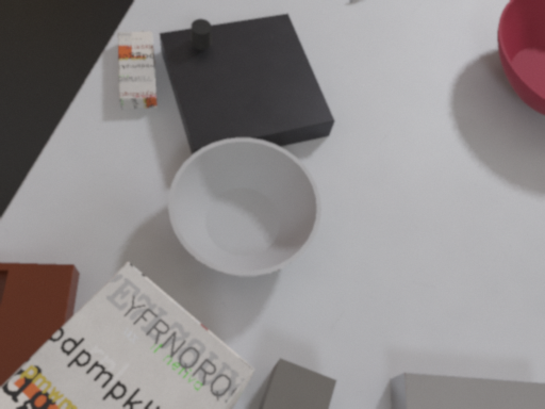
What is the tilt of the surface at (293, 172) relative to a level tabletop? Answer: about 70 deg
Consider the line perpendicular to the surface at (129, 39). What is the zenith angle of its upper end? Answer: about 0 deg
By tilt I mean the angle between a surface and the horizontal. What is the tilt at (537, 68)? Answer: about 0 deg
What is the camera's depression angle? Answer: about 63 deg
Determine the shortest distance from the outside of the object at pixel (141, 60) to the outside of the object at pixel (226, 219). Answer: about 6.9 cm
